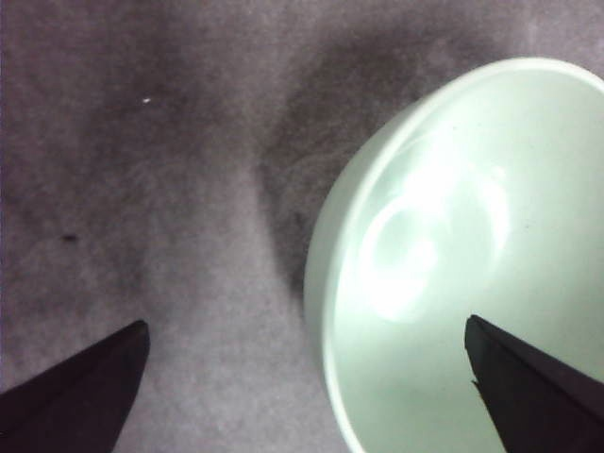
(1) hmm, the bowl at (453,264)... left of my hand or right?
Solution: Right.
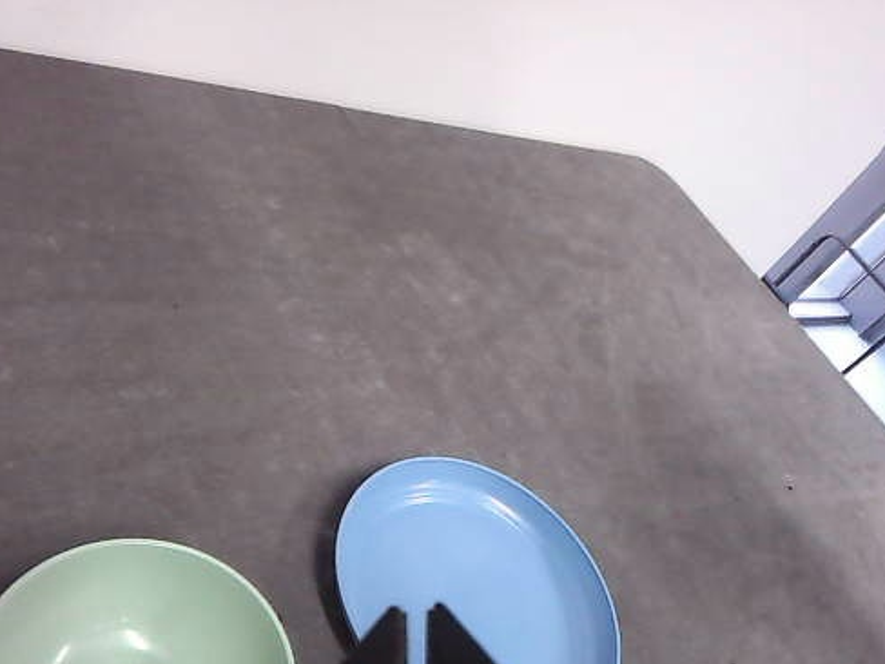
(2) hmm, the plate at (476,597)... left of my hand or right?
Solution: Right.
